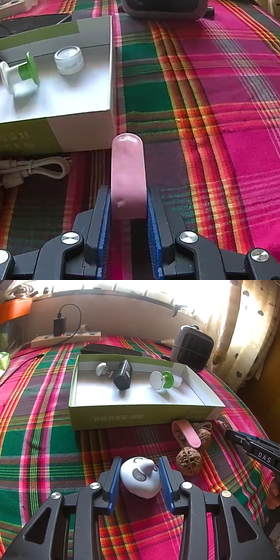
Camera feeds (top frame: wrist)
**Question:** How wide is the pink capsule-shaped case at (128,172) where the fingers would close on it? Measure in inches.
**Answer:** 0.7

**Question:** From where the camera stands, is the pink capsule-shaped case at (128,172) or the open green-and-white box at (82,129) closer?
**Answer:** pink capsule-shaped case

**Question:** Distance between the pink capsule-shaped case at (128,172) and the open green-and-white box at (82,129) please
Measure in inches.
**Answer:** 1.6

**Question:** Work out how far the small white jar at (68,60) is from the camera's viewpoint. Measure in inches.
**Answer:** 8.2

